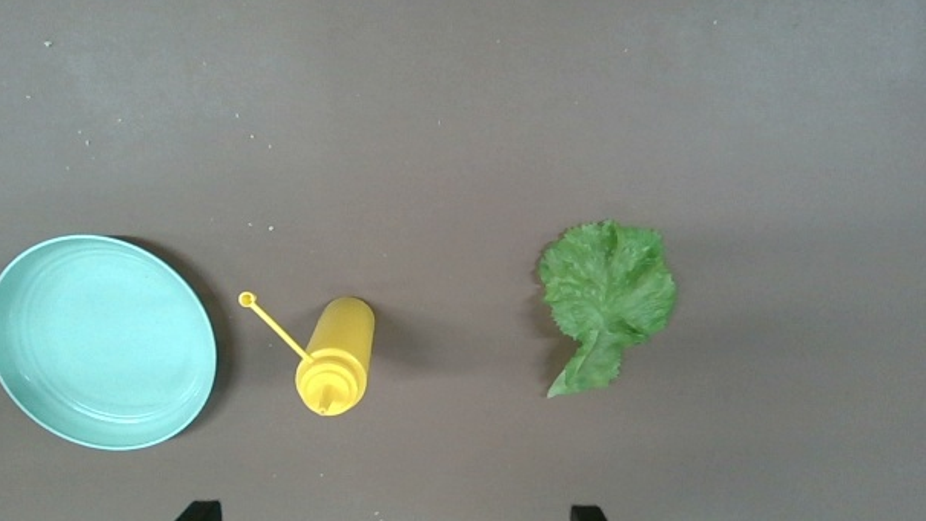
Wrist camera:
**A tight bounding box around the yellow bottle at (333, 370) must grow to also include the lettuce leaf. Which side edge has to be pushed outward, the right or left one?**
Right.

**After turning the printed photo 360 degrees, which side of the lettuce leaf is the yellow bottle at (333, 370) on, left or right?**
Left.

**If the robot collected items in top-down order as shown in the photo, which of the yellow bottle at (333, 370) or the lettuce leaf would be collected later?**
The yellow bottle.

